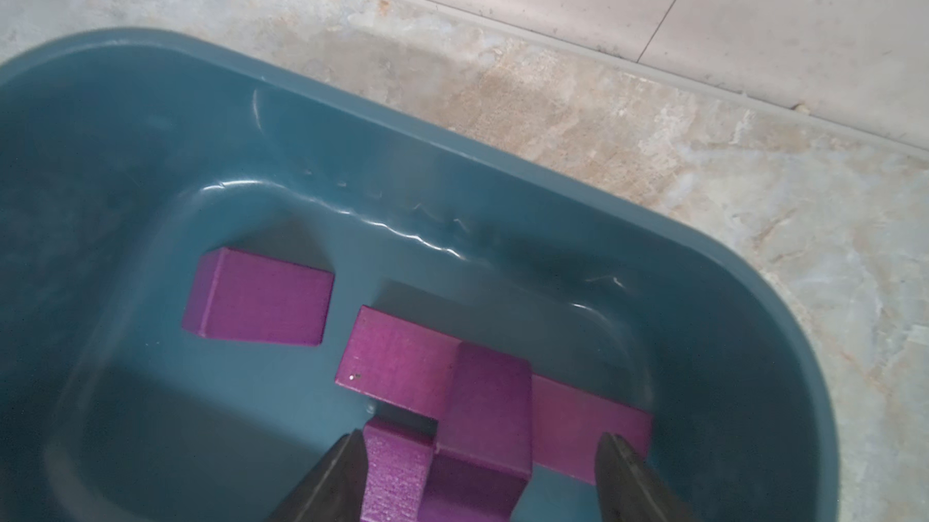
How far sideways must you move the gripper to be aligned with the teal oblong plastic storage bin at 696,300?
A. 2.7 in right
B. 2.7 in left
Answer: A
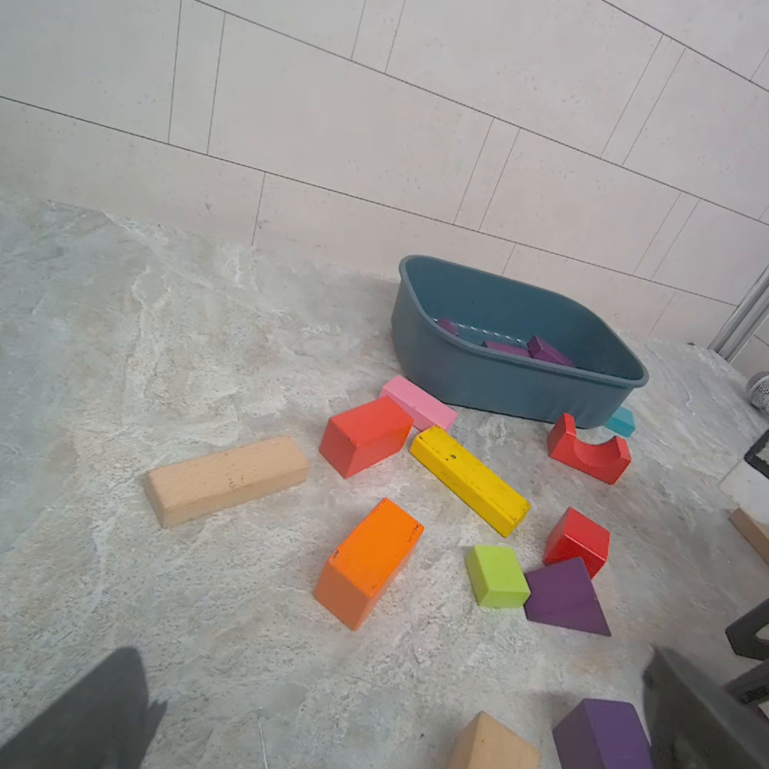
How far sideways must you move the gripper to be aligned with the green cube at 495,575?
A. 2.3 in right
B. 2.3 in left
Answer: A
